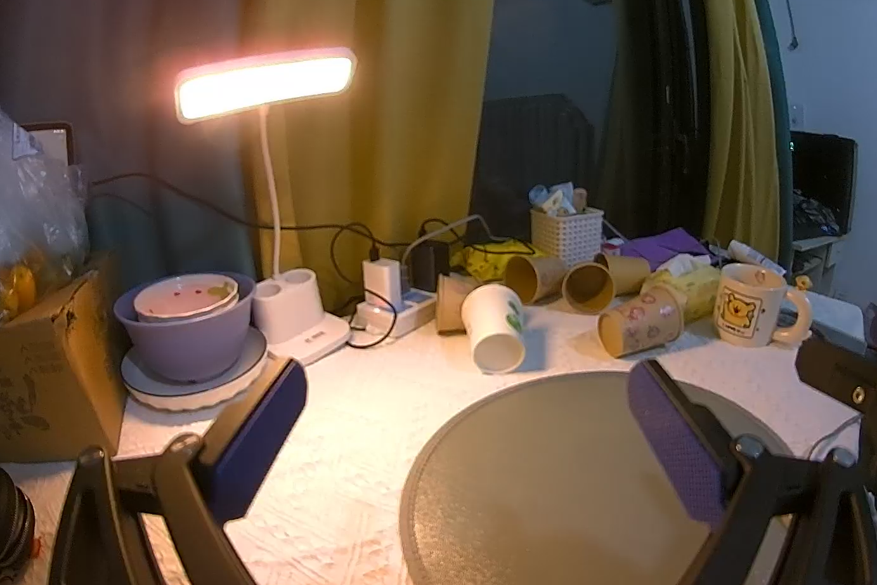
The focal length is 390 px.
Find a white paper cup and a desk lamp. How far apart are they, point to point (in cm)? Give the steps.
White paper cup: pixel (493, 309), depth ≈ 40.5 cm
Desk lamp: pixel (288, 312), depth ≈ 41.5 cm
Difference in the image plane ≈ 23.3 cm
Depth difference = 41.5 - 40.5 = 1.0 cm
Distance = √(difference in the image plane² + depth difference²) = √(23.3² + 1.0²) = 23.3 cm
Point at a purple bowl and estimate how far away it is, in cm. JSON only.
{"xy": [197, 349], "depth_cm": 28.8}
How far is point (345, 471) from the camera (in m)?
0.248
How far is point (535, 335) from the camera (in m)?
0.470
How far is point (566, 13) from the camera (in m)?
0.949
